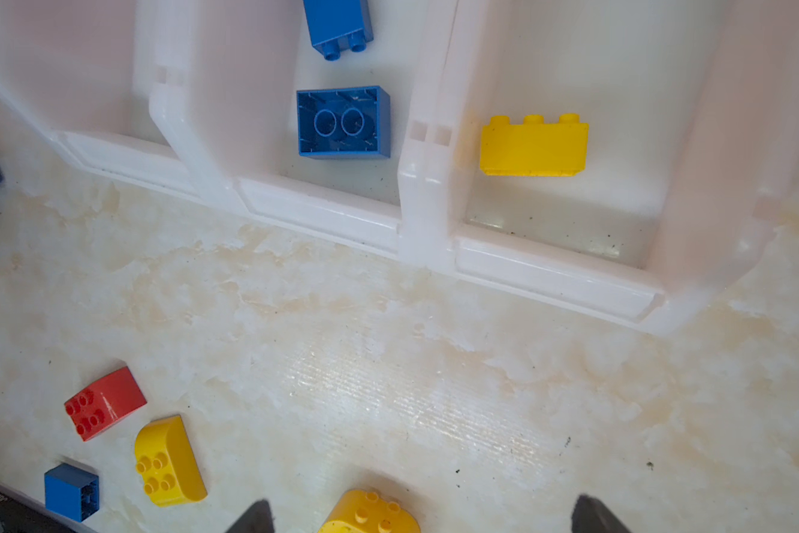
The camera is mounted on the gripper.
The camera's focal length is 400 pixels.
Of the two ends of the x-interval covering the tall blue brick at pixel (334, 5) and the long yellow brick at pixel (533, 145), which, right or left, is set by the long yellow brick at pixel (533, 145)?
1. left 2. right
2. right
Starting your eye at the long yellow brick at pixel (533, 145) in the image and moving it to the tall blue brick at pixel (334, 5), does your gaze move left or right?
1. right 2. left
2. left
